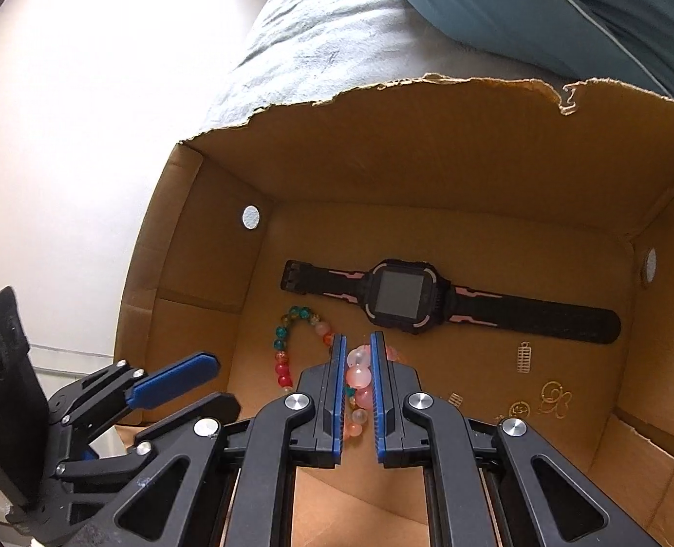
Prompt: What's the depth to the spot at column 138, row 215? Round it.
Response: 38 inches

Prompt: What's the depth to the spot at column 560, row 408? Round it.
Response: 5 inches

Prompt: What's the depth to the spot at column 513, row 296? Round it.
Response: 6 inches

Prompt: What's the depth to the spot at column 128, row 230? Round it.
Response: 37 inches

